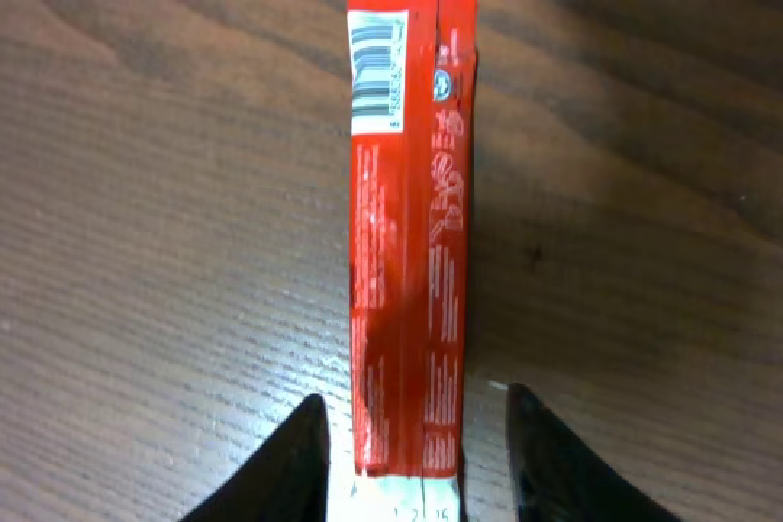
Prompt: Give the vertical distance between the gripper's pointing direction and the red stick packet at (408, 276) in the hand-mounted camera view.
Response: up: 1.9 cm

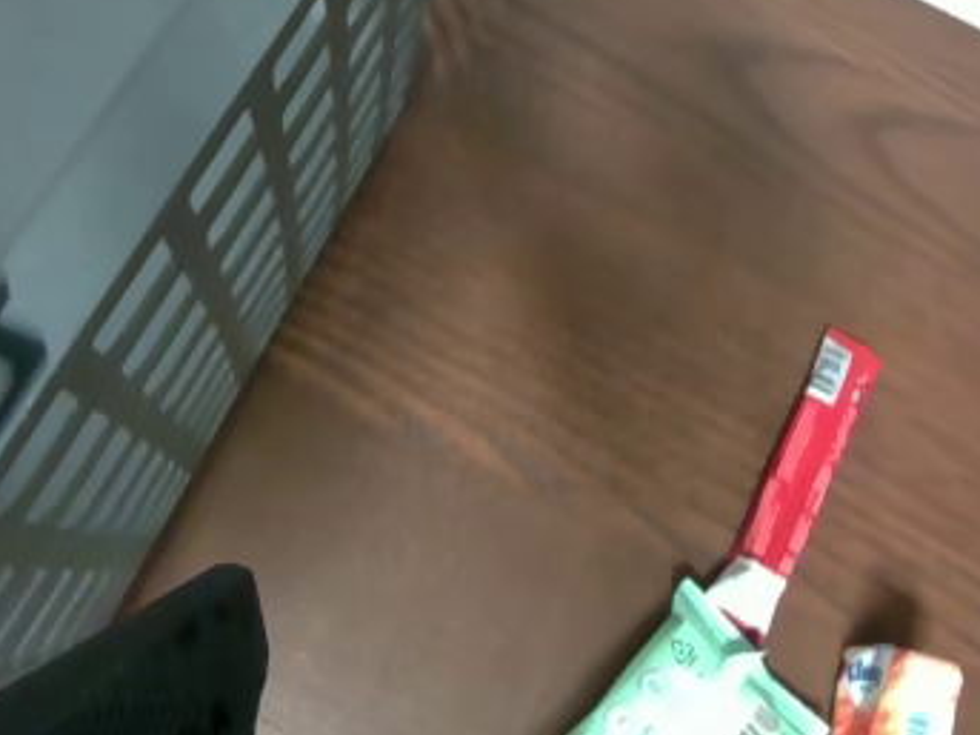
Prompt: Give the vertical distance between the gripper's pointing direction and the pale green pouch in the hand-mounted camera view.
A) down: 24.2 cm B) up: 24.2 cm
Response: A

